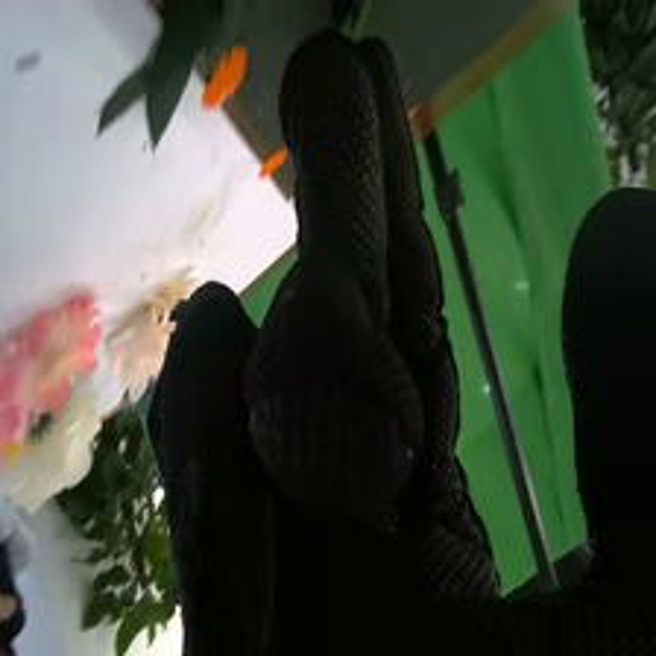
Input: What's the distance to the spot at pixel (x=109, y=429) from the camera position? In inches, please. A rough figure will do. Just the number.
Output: 111
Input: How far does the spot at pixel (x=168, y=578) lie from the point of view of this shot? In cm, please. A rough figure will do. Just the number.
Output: 288
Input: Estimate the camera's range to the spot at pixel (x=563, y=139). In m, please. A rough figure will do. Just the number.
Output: 1.22
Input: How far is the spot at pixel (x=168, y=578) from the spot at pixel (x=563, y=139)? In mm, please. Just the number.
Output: 3275
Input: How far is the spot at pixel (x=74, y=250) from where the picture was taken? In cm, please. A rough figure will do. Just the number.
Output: 15
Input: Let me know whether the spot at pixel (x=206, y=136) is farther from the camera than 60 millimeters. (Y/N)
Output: Y
